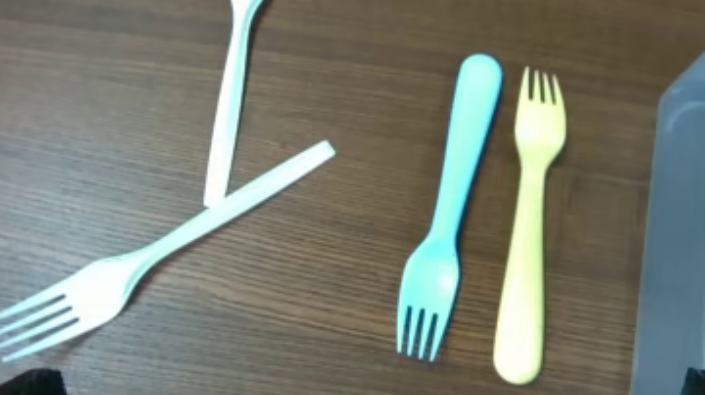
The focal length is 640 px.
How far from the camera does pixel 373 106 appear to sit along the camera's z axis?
0.324m

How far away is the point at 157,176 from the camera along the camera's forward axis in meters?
0.307

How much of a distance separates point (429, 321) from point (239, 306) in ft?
0.283

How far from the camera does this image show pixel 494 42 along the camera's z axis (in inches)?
13.31

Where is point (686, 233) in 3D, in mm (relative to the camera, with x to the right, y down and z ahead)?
(149, 16, 278)

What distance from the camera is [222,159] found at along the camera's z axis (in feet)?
1.017

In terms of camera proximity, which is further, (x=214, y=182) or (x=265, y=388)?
(x=214, y=182)

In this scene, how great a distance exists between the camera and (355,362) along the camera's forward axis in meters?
0.286

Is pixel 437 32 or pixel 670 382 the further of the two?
pixel 437 32

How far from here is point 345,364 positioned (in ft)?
0.936

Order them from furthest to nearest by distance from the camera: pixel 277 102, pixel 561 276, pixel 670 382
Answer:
pixel 277 102 > pixel 561 276 > pixel 670 382

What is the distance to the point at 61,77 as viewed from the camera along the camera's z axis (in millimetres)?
321

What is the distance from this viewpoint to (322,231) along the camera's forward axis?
0.994 feet

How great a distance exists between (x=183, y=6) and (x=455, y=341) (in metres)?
0.220

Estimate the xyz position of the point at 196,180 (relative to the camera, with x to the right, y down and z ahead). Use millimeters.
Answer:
(-74, -8, 308)

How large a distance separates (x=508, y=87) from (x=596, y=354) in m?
0.140

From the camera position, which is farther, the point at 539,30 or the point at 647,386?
the point at 539,30

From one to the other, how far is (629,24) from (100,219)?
0.969ft

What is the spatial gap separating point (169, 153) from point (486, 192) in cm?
15.6

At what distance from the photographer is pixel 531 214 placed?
307 mm

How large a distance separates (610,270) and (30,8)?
0.322m

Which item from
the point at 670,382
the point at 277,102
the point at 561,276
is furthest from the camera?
the point at 277,102

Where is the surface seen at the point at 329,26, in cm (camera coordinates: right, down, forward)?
(-1.2, -9.1, 33.6)
